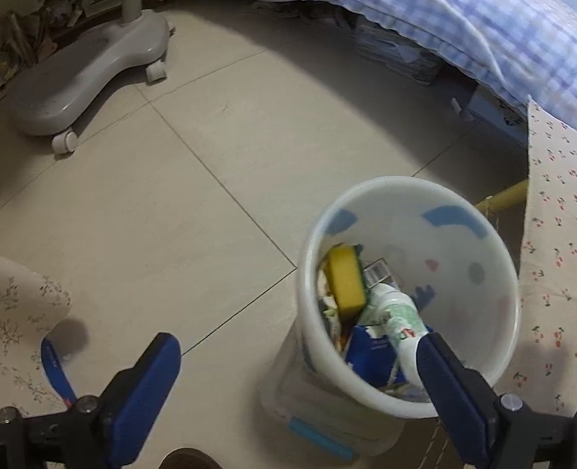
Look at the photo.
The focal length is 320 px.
What distance is point x=522, y=104 from the camera at?
=> 43.0 cm from the camera.
Point x=379, y=378 — depth?
=> Roughly 25.7 cm from the viewpoint.
Could you check which is nearer to the camera, point x=31, y=162 or point x=223, y=368?
=> point x=223, y=368
How far is point x=379, y=378 away from point x=522, y=104?
=> 53.4 cm or so.
Please estimate how far point x=336, y=237 lies from point x=165, y=74.
=> The distance is about 79.0 cm.
In this photo, does point x=336, y=237 lie less than 10 cm from the point the shot was taken from? Yes or no?
=> No.
Please compute the straight-line distance between point x=371, y=131 and point x=223, y=368.
=> About 59.1 cm, straight-line.
